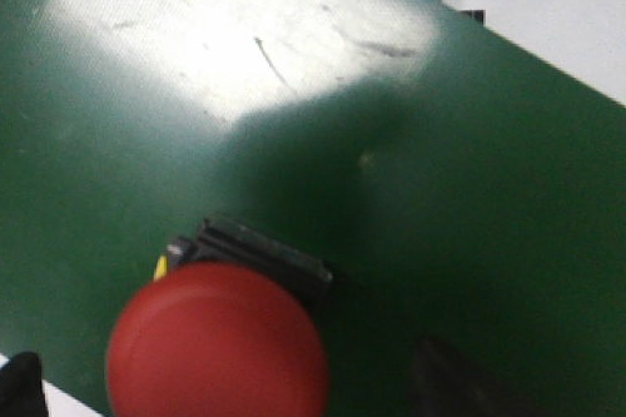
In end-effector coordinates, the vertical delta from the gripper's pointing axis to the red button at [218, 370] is 13 mm up.
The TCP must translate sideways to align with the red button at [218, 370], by 3 mm left.
